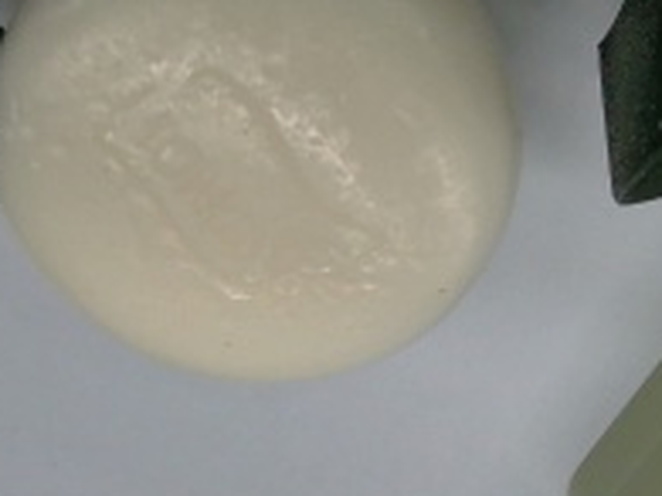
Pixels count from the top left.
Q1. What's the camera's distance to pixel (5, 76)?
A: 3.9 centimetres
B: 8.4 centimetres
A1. B: 8.4 centimetres

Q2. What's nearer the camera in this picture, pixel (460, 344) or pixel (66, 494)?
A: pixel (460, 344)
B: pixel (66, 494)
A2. A: pixel (460, 344)

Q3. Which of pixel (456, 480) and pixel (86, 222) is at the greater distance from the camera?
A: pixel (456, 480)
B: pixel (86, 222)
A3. A: pixel (456, 480)

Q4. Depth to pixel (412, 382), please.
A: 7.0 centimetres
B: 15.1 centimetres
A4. B: 15.1 centimetres

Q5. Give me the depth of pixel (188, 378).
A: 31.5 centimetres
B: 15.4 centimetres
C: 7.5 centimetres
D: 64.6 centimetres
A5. B: 15.4 centimetres

